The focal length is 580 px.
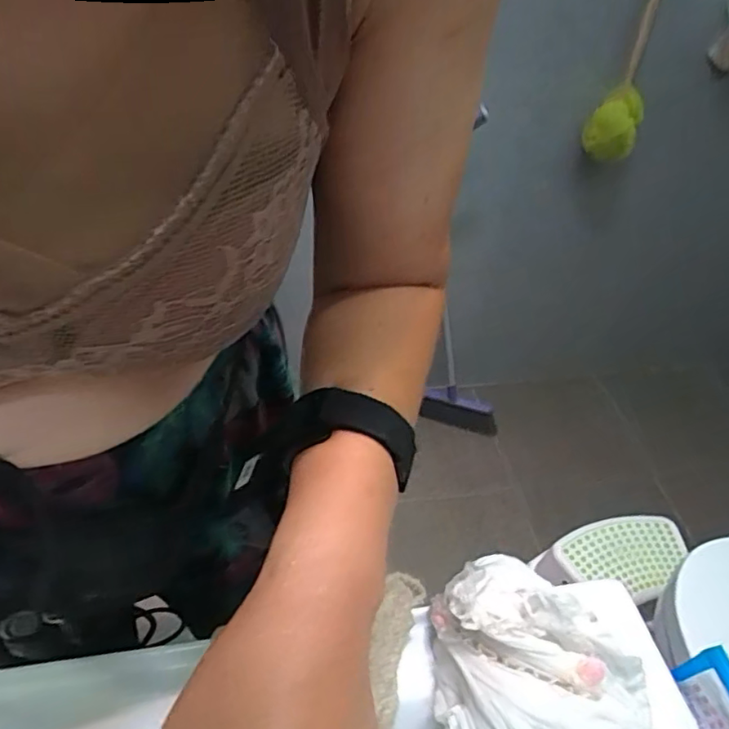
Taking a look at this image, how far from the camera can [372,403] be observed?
0.28 meters

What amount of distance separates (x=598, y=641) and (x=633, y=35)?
1.20 meters

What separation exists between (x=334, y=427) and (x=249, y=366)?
0.21 metres

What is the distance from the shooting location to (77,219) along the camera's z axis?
191 mm

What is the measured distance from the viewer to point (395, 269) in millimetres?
321

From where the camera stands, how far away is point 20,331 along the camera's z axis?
0.677 feet

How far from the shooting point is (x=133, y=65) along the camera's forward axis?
18.0cm

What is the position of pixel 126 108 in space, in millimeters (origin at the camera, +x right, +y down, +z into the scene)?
(-73, -79, 185)

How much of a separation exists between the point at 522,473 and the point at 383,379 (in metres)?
1.37

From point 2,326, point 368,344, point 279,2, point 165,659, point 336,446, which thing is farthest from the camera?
point 165,659

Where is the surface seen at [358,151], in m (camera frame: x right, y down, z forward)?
(-0.003, -0.096, 0.271)

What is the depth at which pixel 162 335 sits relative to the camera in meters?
0.23

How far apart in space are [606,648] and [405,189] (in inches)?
10.81

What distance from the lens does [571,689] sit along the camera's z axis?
315 mm

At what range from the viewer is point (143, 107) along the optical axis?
18.6 cm

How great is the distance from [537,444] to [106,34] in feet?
5.24

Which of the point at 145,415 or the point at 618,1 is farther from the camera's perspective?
the point at 618,1

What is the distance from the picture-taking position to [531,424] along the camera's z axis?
1.72 m

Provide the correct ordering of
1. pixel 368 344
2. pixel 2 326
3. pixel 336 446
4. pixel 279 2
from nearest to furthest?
pixel 279 2 → pixel 2 326 → pixel 336 446 → pixel 368 344

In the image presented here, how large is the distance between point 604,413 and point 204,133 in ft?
5.39

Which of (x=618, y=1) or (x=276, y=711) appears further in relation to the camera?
(x=618, y=1)

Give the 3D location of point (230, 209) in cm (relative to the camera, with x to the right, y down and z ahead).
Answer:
(-4.8, -5.4, 21.0)

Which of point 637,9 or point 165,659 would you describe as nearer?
point 165,659
